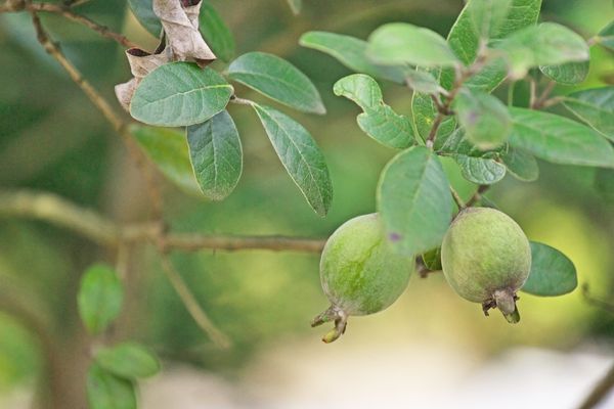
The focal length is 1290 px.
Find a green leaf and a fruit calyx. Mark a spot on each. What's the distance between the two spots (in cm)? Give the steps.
Green leaf: pixel (299, 156), depth ≈ 54.4 cm
Fruit calyx: pixel (332, 317), depth ≈ 53.3 cm
Gap across the image ≈ 6.8 cm
Depth gap = 54.4 - 53.3 = 1.1 cm
Distance = √(gap across the image² + depth gap²) = √(6.8² + 1.1²) = 6.9 cm
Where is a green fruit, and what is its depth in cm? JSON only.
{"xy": [359, 273], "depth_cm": 51.3}
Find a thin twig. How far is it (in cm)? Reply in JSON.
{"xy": [102, 109], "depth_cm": 65.0}
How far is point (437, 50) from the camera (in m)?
0.45
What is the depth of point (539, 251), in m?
0.60
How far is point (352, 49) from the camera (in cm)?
47.2
